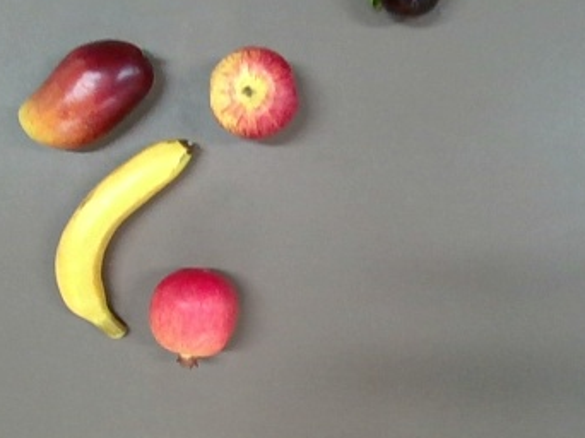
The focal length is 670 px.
If my eyes are on the apple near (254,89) and I'm where the camera is, should I glance right or left to spot the banana?
Left

If this photo were flipped top to bottom, would the apple appear to the left or right of the banana?
Right

